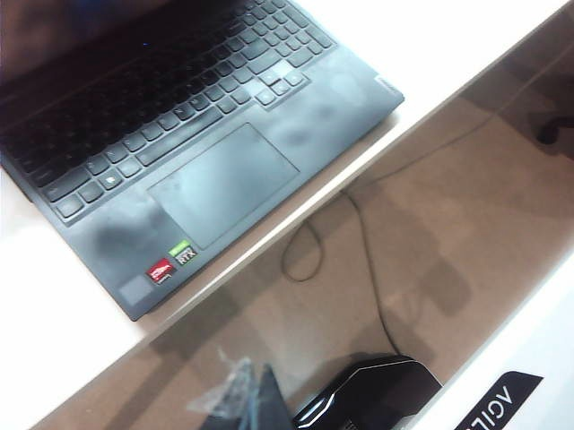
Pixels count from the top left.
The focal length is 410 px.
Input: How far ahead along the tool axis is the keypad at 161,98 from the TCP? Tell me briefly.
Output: It's 34.4 centimeters.
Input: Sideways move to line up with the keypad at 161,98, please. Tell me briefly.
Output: Best guess: 12.5 centimeters left.
